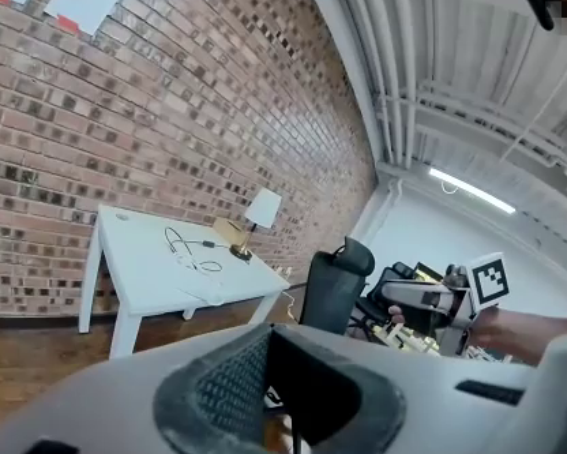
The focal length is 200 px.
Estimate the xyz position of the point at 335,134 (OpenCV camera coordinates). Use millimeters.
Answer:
(508, -883, 1845)

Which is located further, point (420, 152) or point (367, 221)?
point (367, 221)

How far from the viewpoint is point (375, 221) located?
11.997 feet

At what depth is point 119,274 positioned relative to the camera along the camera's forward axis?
17.40 inches

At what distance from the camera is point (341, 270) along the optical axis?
1.070 meters

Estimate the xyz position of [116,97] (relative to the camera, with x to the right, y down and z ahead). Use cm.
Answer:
(-61.3, -48.8, 54.6)

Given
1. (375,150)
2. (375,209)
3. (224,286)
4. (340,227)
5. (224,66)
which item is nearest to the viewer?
(224,286)

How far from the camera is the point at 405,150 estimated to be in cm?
268.0

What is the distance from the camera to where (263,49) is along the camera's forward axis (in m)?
0.890

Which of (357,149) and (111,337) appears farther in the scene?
(357,149)

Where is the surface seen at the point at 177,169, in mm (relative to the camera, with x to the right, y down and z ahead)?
(-510, -281, 902)

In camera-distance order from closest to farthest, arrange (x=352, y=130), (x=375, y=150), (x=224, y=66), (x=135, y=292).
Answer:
1. (x=135, y=292)
2. (x=224, y=66)
3. (x=352, y=130)
4. (x=375, y=150)

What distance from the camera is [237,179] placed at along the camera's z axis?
4.039 feet

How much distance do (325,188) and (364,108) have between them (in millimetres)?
1008

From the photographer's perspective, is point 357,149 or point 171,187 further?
point 357,149

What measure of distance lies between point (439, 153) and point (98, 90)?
3900 millimetres

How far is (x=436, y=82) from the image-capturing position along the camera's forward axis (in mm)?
1557

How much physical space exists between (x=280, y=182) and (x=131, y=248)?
117.4 centimetres

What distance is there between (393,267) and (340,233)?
41.66 inches

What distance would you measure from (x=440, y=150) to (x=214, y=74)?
10.947 ft

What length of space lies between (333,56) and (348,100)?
50.4 cm

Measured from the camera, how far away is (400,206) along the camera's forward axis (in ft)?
11.719

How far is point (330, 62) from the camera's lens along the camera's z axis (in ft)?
4.251
